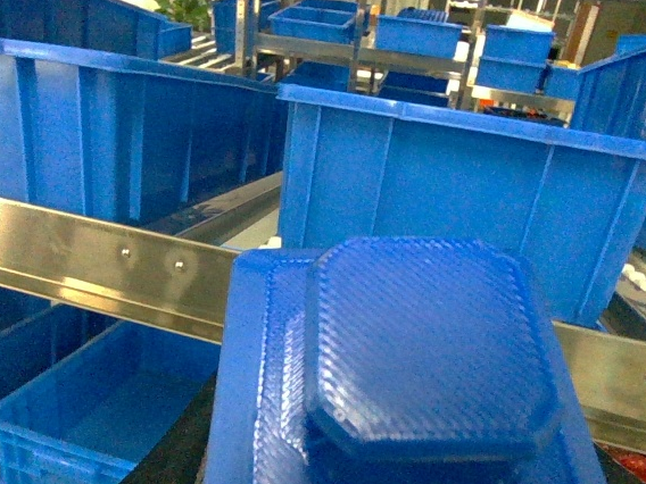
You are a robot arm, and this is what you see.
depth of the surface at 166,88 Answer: 47.1 centimetres.
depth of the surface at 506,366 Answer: 6.4 centimetres.
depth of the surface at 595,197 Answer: 38.8 centimetres.
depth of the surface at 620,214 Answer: 38.6 centimetres.
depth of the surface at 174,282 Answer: 43.7 centimetres.
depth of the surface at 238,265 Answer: 7.5 centimetres.
